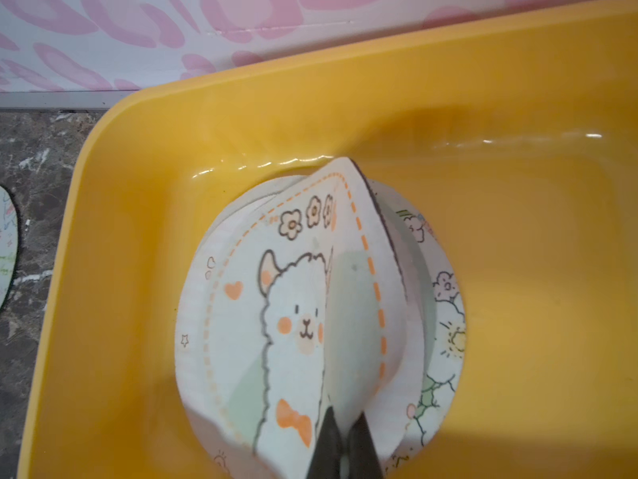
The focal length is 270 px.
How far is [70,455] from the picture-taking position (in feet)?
0.545

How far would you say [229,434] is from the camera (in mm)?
179

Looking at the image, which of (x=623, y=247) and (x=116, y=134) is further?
(x=116, y=134)

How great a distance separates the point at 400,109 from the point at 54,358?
239 mm

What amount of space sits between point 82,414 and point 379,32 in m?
0.295

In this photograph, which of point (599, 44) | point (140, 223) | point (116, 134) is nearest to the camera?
point (599, 44)

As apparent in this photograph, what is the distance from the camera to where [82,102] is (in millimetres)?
328

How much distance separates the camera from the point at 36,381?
16.1 centimetres

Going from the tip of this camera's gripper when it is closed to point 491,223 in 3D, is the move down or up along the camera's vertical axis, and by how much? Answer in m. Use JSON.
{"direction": "up", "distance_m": 0.060}

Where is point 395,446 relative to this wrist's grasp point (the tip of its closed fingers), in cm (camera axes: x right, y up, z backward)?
(3.0, -5.7, -5.3)

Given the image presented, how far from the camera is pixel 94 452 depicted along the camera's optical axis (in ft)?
0.576

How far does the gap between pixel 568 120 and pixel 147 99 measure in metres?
0.247

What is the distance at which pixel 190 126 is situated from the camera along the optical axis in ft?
0.615

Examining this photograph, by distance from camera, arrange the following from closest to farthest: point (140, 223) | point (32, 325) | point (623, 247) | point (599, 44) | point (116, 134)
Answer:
point (599, 44), point (623, 247), point (116, 134), point (140, 223), point (32, 325)

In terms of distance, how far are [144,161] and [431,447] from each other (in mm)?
255

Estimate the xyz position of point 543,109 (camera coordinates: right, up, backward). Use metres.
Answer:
(0.125, 0.067, -0.139)

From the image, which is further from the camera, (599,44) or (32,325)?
(32,325)

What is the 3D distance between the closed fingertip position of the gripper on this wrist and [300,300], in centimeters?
7.6

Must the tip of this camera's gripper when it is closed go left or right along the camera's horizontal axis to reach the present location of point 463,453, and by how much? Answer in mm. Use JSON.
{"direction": "right", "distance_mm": 69}

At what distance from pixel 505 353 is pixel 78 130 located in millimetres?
428

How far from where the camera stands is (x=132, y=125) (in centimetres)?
18.2

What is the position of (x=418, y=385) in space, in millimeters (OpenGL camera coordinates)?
(56, -76, -145)

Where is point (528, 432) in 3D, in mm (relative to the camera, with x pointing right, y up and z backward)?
(115, -99, -138)

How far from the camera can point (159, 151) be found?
0.203 meters

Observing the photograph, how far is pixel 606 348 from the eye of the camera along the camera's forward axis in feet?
0.436

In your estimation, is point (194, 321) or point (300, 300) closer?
point (300, 300)

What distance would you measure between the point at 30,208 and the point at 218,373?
28.7 cm
